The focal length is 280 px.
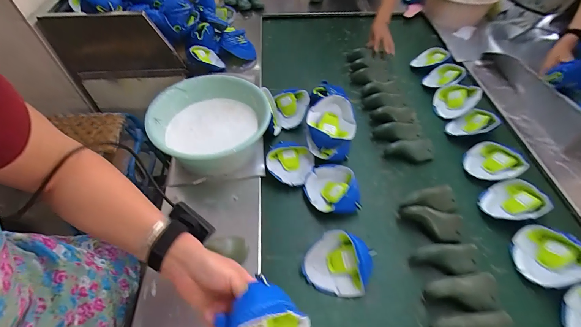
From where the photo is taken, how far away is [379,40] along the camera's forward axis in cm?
108.6

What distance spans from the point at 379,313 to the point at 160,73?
103.6 cm

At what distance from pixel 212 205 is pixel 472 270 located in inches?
23.91

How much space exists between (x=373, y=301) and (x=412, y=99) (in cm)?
69.4

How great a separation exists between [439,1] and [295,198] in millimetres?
1260

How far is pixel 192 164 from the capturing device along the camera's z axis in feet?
2.330

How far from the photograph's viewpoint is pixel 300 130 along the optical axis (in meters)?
0.836

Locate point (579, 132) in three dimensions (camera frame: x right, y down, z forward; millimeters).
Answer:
(785, -83, 760)

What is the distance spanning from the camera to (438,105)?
963 millimetres

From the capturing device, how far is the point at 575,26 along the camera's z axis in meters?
0.978

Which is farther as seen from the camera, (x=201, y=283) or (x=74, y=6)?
(x=74, y=6)

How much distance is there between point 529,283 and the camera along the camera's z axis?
1.969 feet

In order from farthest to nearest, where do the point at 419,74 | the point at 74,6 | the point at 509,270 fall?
the point at 419,74
the point at 74,6
the point at 509,270

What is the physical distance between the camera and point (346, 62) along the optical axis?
1.144 metres

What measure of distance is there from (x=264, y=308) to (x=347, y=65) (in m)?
1.029

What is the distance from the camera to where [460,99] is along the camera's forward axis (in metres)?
0.937

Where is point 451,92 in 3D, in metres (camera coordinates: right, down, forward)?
(0.554, -0.244, 0.963)

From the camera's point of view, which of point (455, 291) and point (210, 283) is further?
point (455, 291)

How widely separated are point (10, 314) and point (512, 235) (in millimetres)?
870

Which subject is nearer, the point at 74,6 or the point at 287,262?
the point at 287,262

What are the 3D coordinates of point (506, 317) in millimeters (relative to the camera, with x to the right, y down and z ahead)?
(410, 291, 529)

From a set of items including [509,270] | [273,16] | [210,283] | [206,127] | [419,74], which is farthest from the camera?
[273,16]

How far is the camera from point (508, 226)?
2.195 ft
